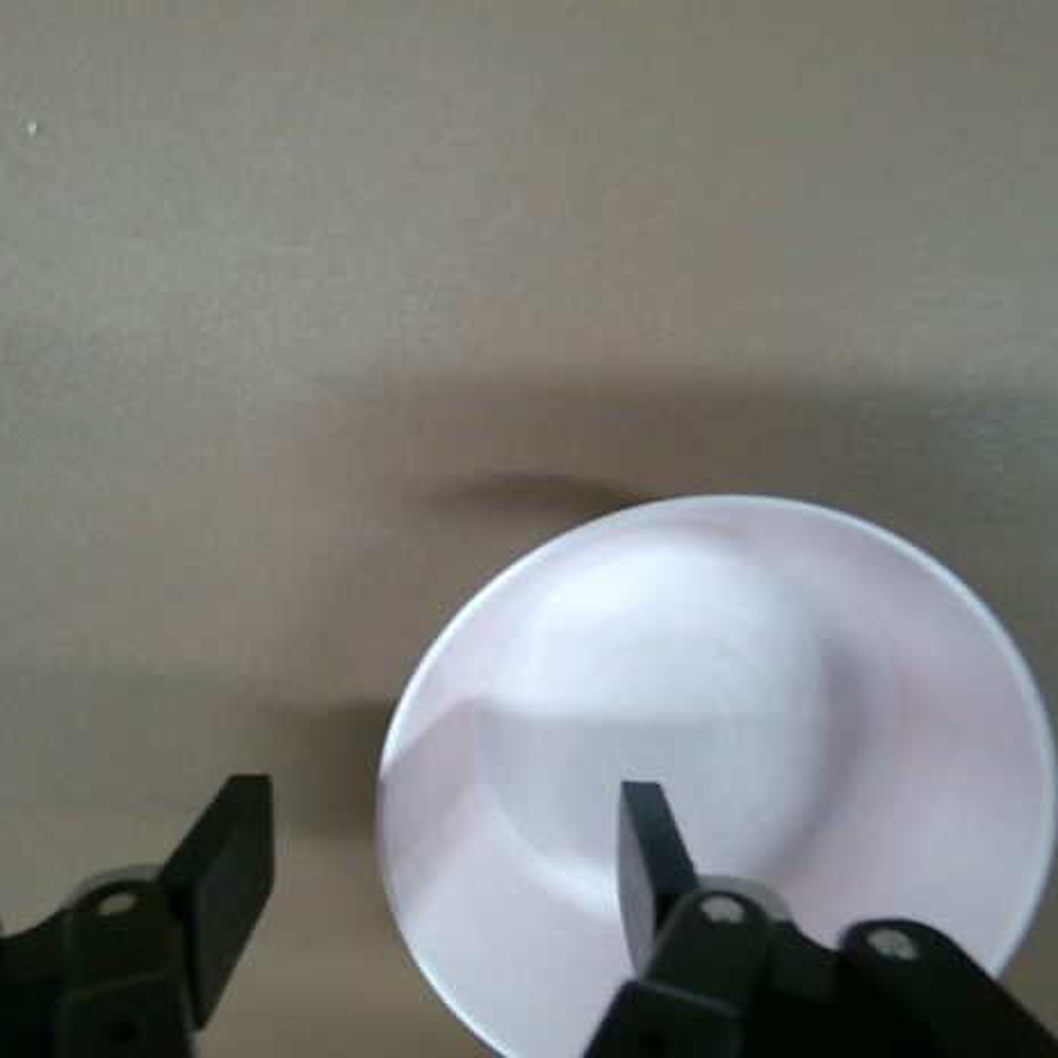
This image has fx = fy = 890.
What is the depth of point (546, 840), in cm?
20.4
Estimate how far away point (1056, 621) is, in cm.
19.6
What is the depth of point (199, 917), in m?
0.123
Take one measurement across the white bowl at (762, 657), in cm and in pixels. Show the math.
Physical span ~ 12.5 cm
Opposite edges: (378, 826), (1038, 695)
Span in pixels = sqrt((1038 - 378)**2 + (826 - 695)**2) = 673 px
